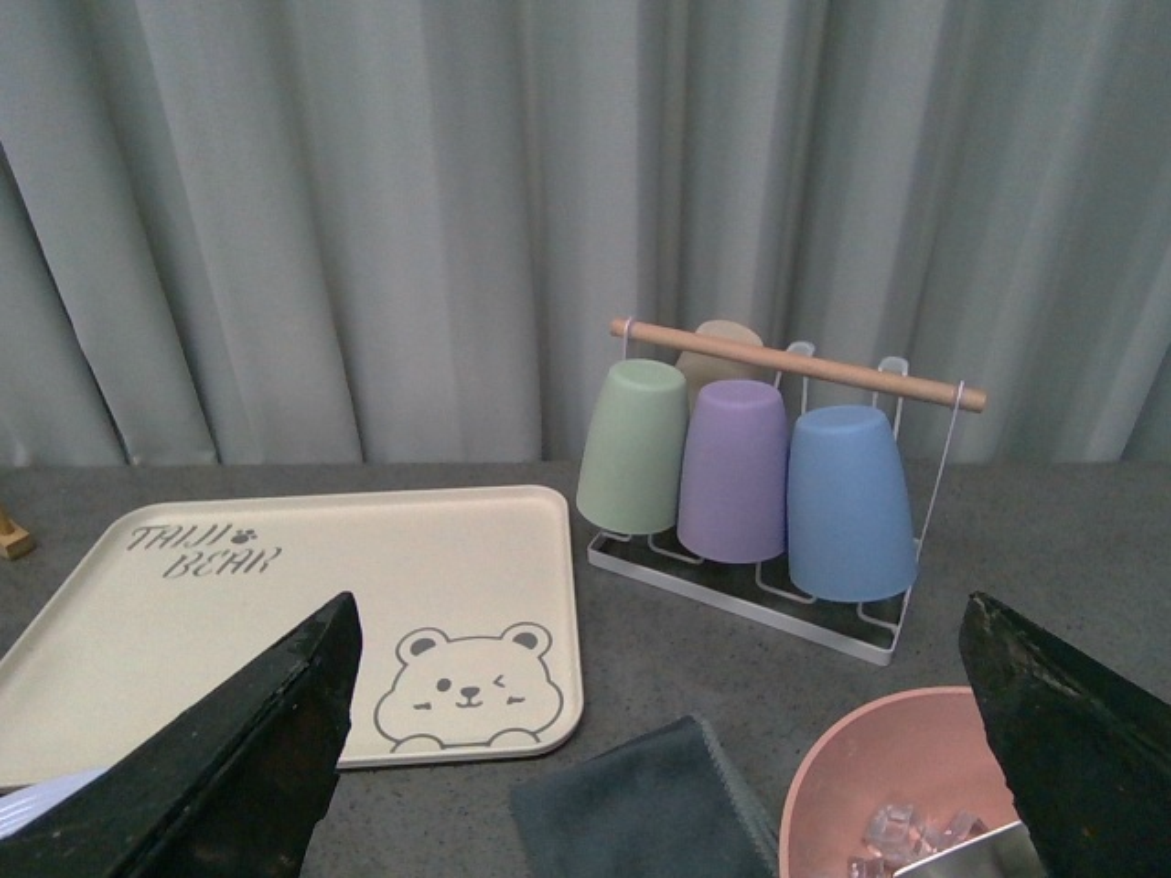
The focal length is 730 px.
Question: Which half of the picture would contain the blue cup @ (851, 538), right or left, after a flip that keeps the top and bottom edges where they are?
Answer: left

Question: If the blue cup @ (851, 538) is towed to the right on screen, is it being pulled toward the green cup @ (632, 458)?
Answer: no

